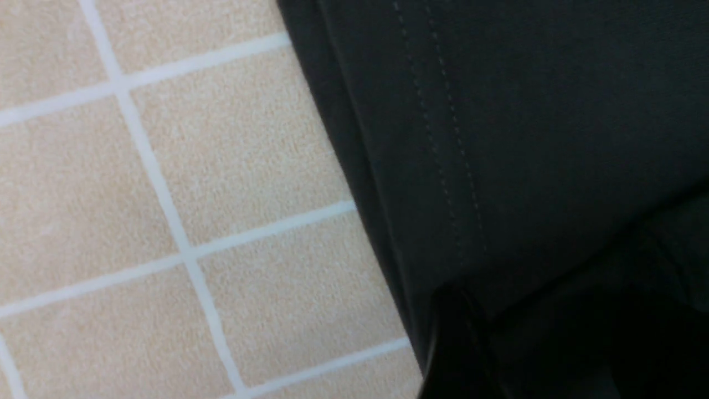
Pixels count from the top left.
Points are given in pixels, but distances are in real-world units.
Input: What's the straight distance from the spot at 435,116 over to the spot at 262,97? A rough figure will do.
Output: Estimated: 4 cm.
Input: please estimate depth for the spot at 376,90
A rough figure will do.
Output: Roughly 11 cm from the viewpoint.
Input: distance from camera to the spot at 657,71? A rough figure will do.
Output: Approximately 11 cm.
